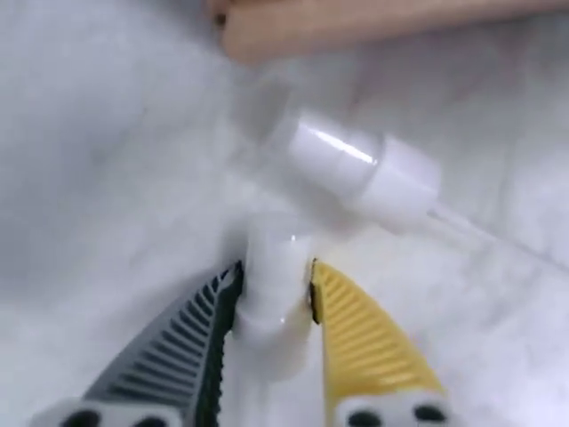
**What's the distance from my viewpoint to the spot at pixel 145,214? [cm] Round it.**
~12 cm.

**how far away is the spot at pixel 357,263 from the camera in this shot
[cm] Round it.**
~13 cm.

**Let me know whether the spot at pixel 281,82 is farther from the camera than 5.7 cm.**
Yes.

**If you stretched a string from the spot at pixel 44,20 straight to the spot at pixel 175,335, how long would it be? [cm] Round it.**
~9 cm.

